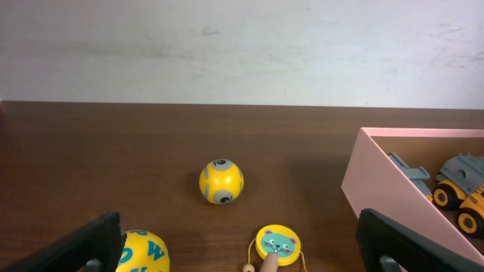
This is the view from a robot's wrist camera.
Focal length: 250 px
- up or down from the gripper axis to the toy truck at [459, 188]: Down
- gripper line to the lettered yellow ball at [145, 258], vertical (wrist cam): Down: 10.2 cm
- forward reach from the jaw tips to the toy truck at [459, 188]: 18.0 cm
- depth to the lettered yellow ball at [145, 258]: 19.6 cm
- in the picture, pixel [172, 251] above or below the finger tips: Below
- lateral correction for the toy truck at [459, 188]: Right
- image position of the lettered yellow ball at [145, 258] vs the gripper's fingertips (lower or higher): Lower
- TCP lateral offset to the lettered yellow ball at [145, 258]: Left: 7.7 cm
